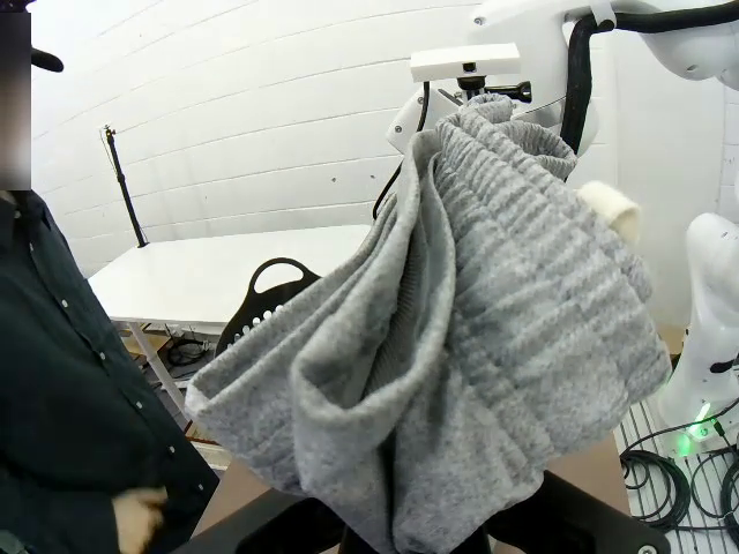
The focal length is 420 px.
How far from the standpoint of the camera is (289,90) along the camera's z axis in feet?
5.083

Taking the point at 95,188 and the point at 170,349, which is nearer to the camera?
the point at 95,188

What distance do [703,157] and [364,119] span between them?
143.2 centimetres

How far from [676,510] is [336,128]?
1623mm

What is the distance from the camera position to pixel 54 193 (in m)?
2.037

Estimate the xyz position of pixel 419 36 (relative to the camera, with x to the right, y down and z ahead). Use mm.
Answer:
(192, -924, 1369)

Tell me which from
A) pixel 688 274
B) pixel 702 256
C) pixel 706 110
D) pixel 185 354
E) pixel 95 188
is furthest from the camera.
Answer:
pixel 185 354

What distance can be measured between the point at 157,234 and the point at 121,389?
1.741m

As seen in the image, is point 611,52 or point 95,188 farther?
point 95,188

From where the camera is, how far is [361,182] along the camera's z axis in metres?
1.670

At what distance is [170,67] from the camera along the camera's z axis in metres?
1.567

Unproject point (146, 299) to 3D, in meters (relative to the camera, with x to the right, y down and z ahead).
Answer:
(-0.691, 0.052, 1.172)

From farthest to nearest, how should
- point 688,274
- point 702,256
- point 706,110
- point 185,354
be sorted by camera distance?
point 185,354, point 688,274, point 706,110, point 702,256

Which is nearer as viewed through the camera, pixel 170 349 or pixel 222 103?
pixel 222 103

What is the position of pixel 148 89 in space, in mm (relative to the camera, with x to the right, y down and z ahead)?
(-1039, -914, 1634)

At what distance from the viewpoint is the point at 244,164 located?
1.735 m

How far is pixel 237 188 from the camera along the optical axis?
1794mm

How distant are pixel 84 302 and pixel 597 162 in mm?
1669

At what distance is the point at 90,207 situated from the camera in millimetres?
2028

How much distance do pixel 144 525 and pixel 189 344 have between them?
2137 millimetres

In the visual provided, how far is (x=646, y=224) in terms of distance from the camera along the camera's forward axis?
1460 millimetres

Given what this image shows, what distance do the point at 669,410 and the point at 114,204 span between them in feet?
8.152

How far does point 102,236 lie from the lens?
2.104m
